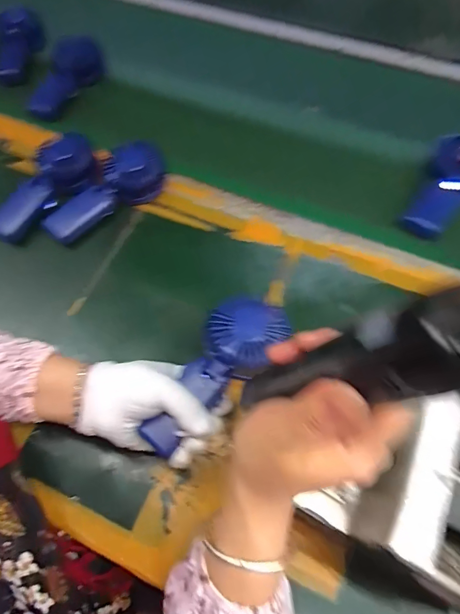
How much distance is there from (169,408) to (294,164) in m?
0.402

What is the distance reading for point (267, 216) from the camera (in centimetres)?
50.4

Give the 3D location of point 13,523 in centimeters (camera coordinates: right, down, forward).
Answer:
(-15.3, 14.9, 25.2)

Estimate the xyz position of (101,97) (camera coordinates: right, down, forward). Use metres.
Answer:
(-0.221, -0.359, 0.583)

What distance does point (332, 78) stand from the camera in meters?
0.718

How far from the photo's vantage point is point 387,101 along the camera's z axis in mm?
753

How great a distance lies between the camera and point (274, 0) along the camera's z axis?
113.9 cm

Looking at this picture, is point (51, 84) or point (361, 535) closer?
point (361, 535)

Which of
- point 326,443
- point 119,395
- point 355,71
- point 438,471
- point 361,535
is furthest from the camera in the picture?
point 355,71

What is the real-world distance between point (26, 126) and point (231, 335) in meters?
0.474

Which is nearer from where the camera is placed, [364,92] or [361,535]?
[361,535]

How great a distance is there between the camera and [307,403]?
18.2 centimetres

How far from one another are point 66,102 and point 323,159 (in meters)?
0.425

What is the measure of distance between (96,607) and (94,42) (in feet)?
2.663

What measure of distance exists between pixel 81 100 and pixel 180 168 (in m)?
0.209

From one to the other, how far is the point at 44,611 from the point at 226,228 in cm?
41.2

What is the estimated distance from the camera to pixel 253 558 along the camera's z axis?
0.787ft

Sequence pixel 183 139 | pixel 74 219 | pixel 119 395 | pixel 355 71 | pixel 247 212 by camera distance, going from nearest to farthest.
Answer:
pixel 119 395 → pixel 74 219 → pixel 247 212 → pixel 183 139 → pixel 355 71

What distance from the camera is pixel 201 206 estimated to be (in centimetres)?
49.9

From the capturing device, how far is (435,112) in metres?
0.750

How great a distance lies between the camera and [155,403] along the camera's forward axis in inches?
12.77

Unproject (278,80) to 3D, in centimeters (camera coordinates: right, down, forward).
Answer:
(9.0, -44.3, 70.1)

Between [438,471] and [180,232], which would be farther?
[180,232]
